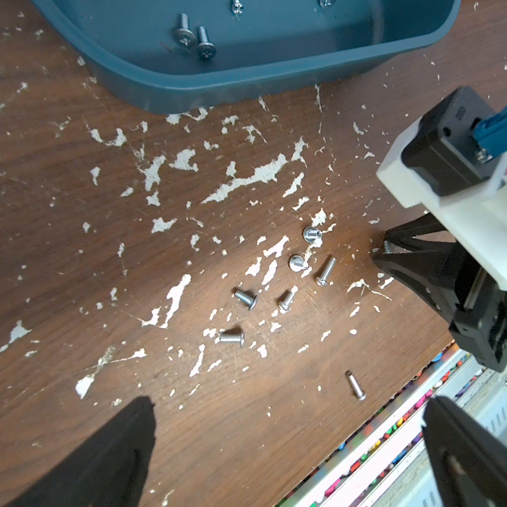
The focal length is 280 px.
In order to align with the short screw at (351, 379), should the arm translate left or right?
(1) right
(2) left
(1) right
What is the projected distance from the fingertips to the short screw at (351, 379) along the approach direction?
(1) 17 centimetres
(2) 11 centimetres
(2) 11 centimetres
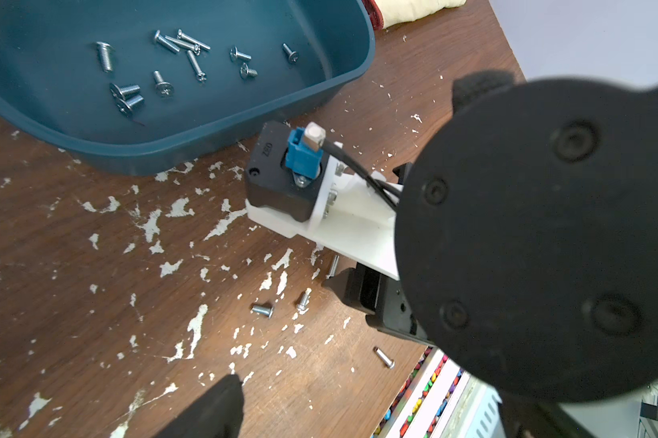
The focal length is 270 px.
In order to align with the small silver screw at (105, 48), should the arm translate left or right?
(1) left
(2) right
(1) left
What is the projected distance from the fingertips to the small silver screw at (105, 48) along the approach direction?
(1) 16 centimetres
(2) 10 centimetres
(1) 16 centimetres
